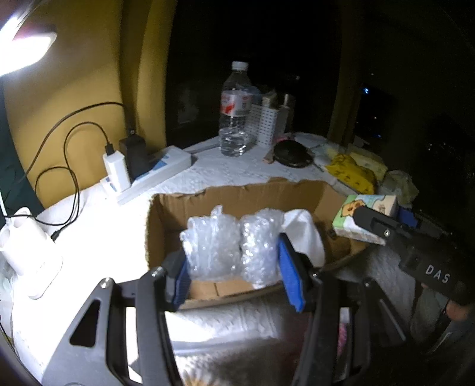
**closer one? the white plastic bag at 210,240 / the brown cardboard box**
white plastic bag

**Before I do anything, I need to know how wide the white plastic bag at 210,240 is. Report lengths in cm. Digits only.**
3.3

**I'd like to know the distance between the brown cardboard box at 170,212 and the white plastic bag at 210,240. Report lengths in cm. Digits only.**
13.9

